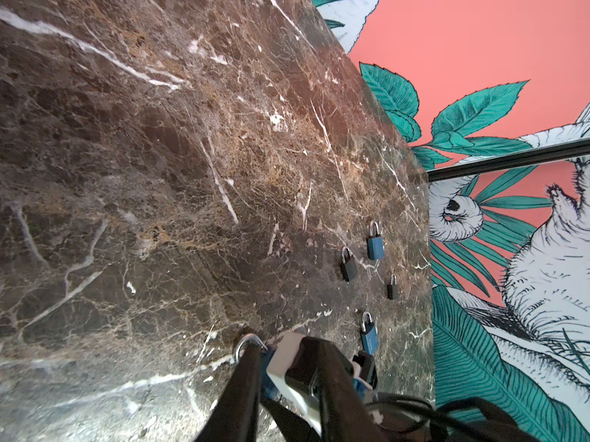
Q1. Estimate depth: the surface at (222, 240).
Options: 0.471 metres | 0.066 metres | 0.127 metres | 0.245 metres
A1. 0.245 metres

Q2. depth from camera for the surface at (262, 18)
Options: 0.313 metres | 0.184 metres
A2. 0.313 metres

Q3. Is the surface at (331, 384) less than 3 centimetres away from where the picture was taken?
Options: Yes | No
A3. No

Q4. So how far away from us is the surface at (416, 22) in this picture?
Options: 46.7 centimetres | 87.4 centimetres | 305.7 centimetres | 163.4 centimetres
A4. 46.7 centimetres

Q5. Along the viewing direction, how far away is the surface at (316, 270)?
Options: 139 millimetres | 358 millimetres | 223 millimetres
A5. 358 millimetres

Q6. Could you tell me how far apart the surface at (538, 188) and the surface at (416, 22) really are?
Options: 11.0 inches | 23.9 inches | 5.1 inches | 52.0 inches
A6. 23.9 inches

